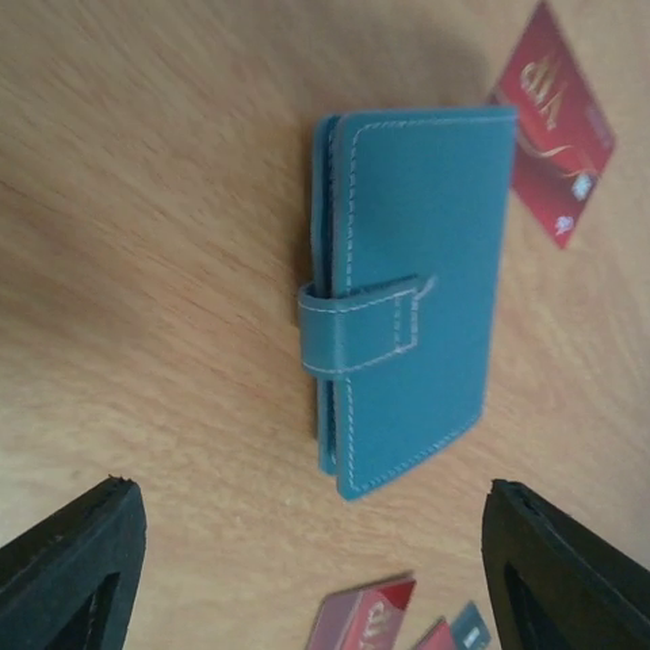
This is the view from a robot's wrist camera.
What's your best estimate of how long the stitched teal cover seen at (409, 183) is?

around 0.105 meters

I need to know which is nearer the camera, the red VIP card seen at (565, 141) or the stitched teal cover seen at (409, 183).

The stitched teal cover is closer.

